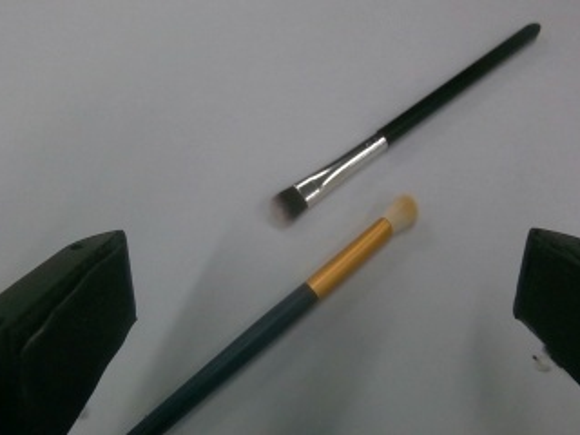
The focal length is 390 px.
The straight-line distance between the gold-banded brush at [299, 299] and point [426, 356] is 44 mm.
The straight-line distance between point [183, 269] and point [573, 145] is 163 mm.
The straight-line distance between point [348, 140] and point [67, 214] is 110 mm.
